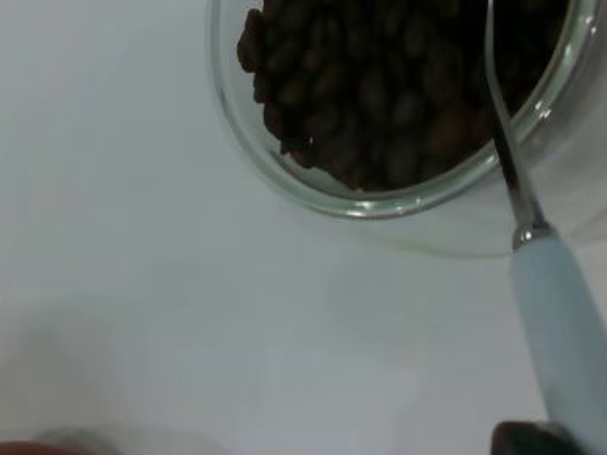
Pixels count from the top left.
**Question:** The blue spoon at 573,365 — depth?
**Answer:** 12.8 cm.

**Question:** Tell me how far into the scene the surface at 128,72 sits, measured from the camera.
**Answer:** 34.2 cm.

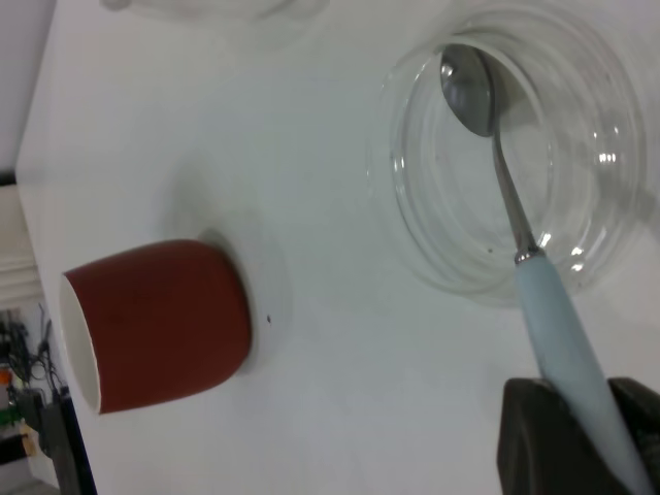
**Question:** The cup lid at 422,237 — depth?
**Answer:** 23.0 cm.

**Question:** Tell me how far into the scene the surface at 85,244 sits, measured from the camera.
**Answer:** 66.7 cm.

